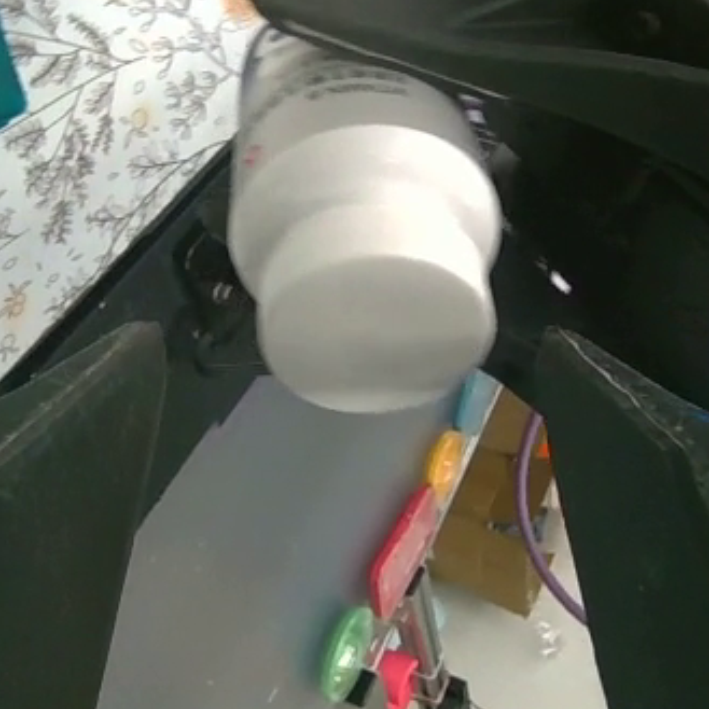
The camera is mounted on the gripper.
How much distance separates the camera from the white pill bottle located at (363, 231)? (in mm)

About 132 mm.

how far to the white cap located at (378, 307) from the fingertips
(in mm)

About 18 mm.

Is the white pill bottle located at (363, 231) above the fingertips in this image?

Yes.

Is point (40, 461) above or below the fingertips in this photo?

Below.

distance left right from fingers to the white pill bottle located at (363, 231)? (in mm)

Right by 2 mm.

